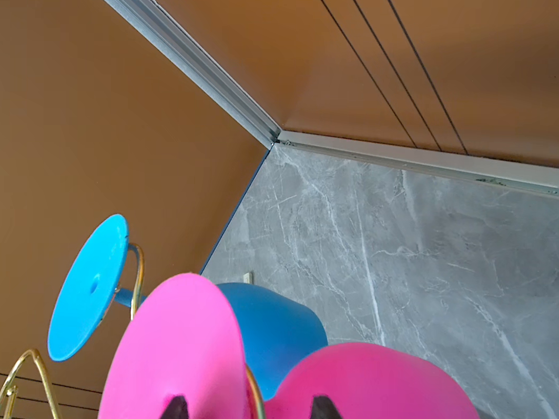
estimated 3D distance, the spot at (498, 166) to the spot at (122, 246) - 43.6 cm
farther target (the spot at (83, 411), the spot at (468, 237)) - the spot at (83, 411)
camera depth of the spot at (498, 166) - 44.3 cm
